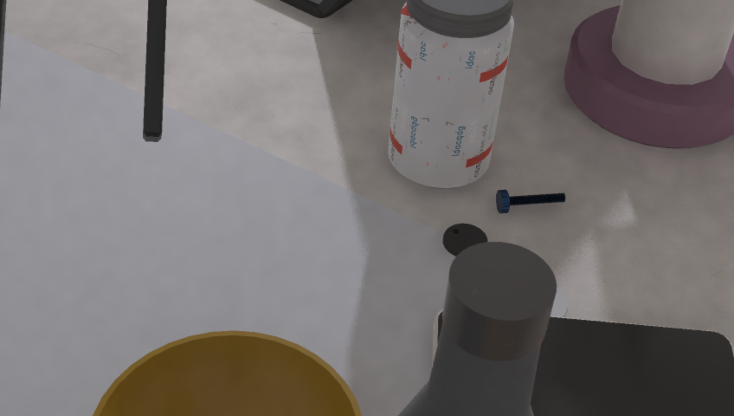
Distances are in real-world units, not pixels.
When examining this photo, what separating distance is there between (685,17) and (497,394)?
43.5cm

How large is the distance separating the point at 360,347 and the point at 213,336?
0.281ft

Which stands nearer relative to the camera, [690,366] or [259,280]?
[690,366]

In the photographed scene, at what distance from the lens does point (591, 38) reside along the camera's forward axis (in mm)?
750

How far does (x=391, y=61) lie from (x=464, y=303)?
497 millimetres

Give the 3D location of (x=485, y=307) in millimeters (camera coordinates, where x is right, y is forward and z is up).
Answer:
(32, 297, -27)

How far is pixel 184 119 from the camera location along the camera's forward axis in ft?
2.341

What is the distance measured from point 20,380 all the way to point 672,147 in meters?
0.429

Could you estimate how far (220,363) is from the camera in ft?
1.773

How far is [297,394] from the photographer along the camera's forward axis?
536 mm

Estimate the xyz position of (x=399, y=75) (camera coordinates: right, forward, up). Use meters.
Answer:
(0.019, 0.641, 0.077)

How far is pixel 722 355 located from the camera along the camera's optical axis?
0.582m

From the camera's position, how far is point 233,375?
1.778 feet

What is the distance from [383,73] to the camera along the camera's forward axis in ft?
2.510

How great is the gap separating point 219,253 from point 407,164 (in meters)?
0.128

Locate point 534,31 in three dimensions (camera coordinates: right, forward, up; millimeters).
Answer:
(124, 815, 131)

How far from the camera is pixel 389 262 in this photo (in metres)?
0.630

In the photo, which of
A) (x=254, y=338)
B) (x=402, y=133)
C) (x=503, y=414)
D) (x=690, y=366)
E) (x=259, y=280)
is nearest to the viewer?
(x=503, y=414)

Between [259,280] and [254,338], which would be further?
[259,280]

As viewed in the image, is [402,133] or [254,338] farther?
[402,133]

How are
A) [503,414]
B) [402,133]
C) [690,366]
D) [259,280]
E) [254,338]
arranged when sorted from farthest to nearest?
[402,133] > [259,280] > [690,366] > [254,338] > [503,414]

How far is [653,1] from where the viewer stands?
0.687 metres

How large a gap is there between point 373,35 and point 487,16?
0.214 m
